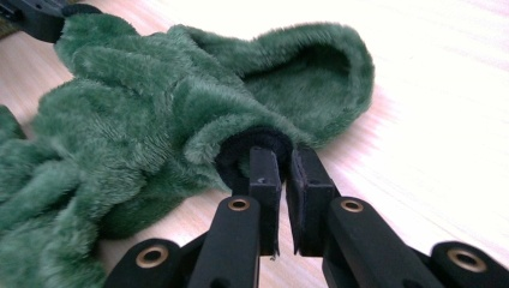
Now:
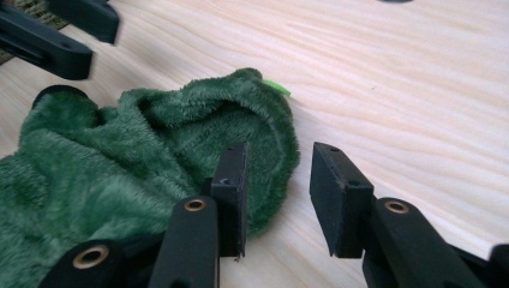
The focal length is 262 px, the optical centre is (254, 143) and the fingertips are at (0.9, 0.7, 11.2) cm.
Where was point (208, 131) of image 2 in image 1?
[263, 83]
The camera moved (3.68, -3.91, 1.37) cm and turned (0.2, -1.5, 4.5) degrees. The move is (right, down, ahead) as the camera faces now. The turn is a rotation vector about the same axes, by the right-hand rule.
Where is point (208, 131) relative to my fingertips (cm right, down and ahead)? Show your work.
Match in image 1: (263, 83)
Lens distortion: small
Without the rotation = (263, 83) rotated by (-0.2, 1.5, -4.5) degrees = (265, 83)
Parallax in x = 265 − 208 = 57 px
Pixels from centre = 265 − 254 = 11 px
Depth = (focal length × move right − pixels from centre × move ahead) / parallax = (262 × 3.68 − 11 × 1.37) / 57 = (964.16 − 15.07) / 57 = 949.09 / 57 = 16.7 cm
Right of the camera = (x − centre x) × depth / focal length = (208 − 254) × 16.7 / 262 = -2.9 cm
Down from the camera = (y − centre y) × depth / focal length = (131 − 143) × 16.7 / 262 = -0.8 cm
From the fingertips = (right, down, depth) − fingertips = (-2.9, -0.8, 16.7) − (0.9, 0.7, 11.2) = (-3.8, -1.5, 5.5) cm
Between the fingers? no
